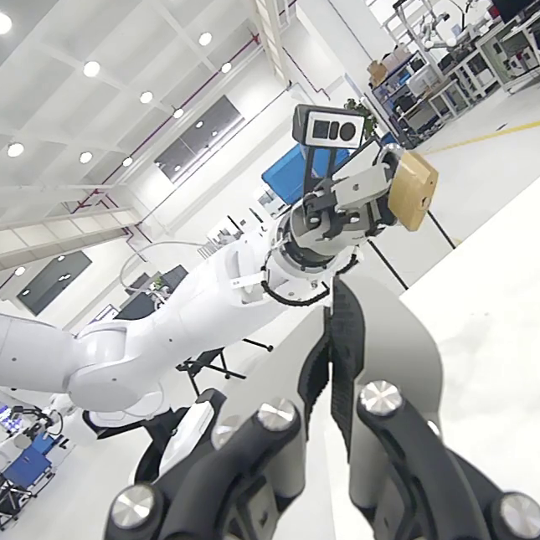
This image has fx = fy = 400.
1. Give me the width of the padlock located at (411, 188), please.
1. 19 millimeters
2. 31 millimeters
2.
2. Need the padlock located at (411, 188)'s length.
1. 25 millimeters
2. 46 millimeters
2.
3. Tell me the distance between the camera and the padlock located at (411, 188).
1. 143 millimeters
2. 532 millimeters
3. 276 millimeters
3.
